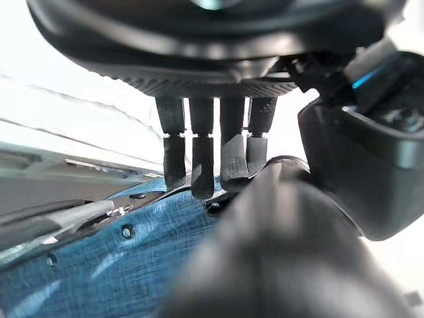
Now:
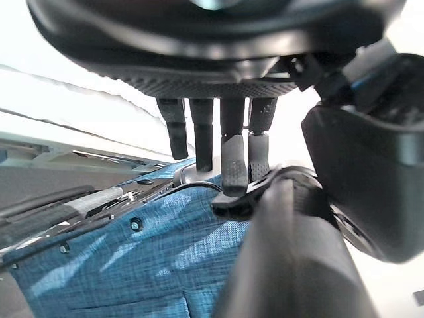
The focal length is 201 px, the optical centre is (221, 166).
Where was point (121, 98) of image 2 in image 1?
[114, 108]
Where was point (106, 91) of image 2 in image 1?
[99, 102]
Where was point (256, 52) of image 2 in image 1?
on the gripper
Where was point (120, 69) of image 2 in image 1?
on the gripper
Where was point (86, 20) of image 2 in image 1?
on the gripper
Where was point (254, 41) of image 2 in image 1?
on the gripper
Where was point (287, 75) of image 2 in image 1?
on the gripper
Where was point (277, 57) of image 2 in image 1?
on the gripper
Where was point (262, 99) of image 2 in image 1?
on the gripper
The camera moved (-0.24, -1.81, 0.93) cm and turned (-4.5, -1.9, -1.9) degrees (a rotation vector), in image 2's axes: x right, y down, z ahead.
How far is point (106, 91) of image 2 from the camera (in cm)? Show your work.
Same point in image 1: (99, 102)
Lens distortion: small
Corrected for the turn = (99, 102) rotated by (4.5, 1.9, 1.9) degrees = (107, 82)
Disparity in y = 82 - 91 = -9 px, too small to triangulate
Depth: about 28.6 cm
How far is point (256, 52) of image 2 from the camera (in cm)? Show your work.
Same point in image 1: it moves with the camera, so can't triangulate
Depth: about 5.2 cm
